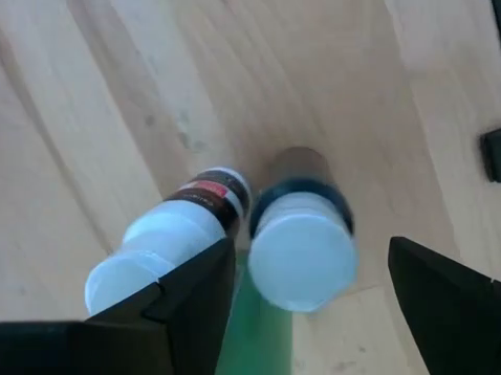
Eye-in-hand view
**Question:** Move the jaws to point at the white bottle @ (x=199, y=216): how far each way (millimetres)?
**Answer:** left: 36 millimeters and up: 9 millimeters

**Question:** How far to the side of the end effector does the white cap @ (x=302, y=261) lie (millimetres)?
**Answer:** left: 4 millimeters

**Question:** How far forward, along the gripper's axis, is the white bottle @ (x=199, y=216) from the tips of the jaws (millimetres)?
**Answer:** about 6 millimeters

